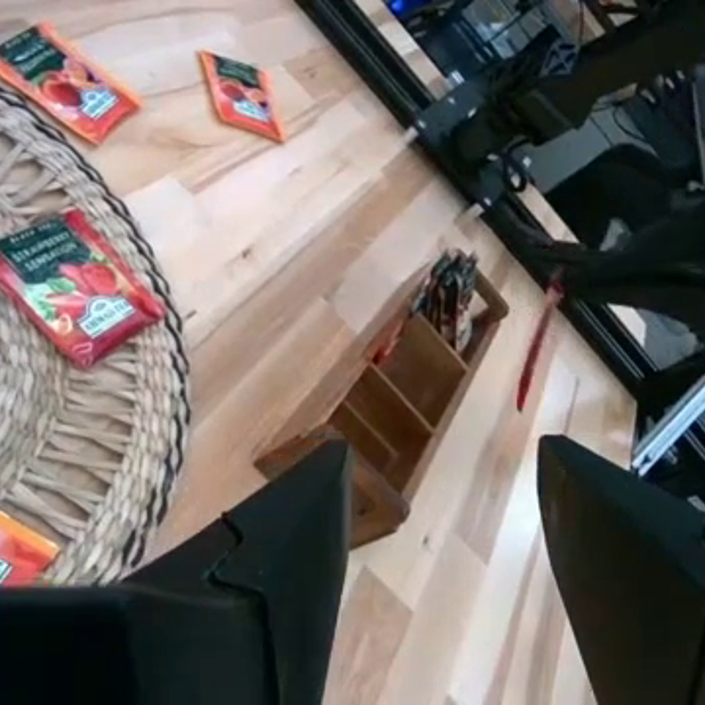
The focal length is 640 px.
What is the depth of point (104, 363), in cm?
32.7
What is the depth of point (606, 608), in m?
0.081
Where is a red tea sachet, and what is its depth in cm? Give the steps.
Position in the image: (77, 290)
Edges: (23, 229), (120, 342)
Size in pixels = √((120 - 23)² + (342 - 229)²) = 149 px
True size ≈ 7.5 cm
Depth = focal length · true size / size in pixels = 640 · 7.5 / 149 = 32.2 cm
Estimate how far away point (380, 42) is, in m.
0.707
